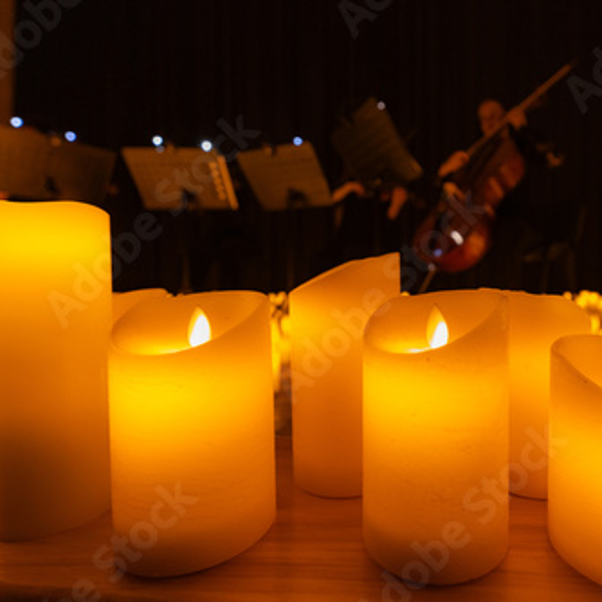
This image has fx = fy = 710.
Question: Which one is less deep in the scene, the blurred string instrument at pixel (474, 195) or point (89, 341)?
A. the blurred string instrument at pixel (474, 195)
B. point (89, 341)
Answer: B

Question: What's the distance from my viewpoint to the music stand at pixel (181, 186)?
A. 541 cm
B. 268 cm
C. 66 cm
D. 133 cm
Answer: B

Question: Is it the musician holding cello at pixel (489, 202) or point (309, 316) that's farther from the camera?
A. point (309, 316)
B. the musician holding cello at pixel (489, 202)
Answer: B

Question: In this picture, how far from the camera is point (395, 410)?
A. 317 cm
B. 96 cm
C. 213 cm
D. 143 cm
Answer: B

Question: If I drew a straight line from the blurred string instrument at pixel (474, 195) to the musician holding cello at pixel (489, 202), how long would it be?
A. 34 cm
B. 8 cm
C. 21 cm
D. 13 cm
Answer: B

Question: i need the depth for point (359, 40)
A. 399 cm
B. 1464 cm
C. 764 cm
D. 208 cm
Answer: A

